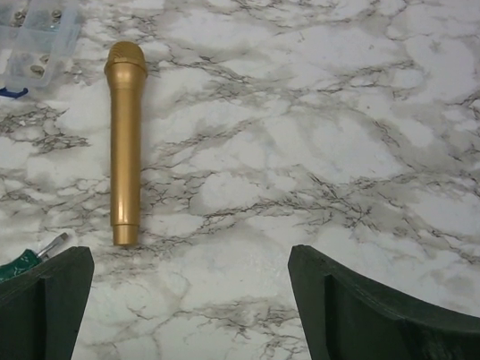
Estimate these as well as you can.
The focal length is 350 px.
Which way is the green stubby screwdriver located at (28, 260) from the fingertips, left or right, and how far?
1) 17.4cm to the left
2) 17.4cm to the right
1)
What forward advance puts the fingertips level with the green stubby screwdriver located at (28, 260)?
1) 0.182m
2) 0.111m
2)
